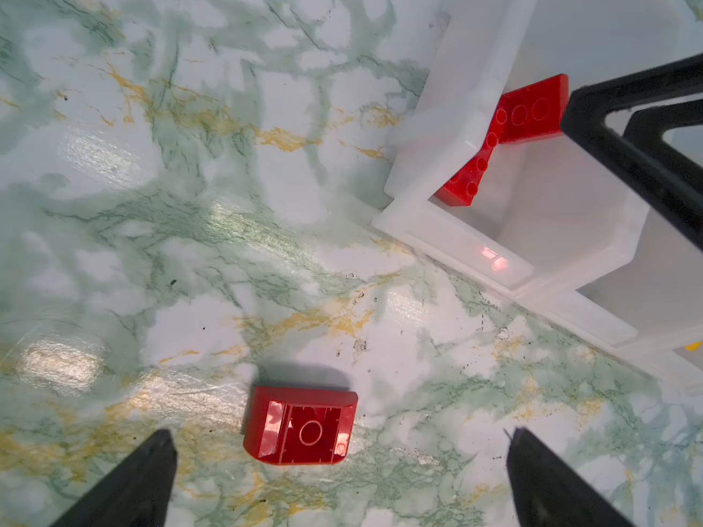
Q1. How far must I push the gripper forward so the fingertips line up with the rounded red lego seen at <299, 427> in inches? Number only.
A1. 2.8

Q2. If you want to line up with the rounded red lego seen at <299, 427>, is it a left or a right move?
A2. left

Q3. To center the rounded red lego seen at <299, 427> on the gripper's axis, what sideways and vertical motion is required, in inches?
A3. left: 0.8, then down: 3.3

